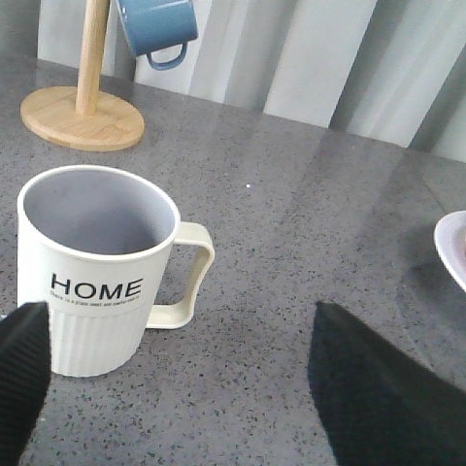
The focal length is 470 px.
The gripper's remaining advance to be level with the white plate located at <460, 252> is 278 mm.
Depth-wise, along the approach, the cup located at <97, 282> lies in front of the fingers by 100 mm.
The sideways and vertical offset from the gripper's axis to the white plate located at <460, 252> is 241 mm right and 100 mm down.
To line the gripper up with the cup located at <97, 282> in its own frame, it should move 41 mm left and 33 mm down.
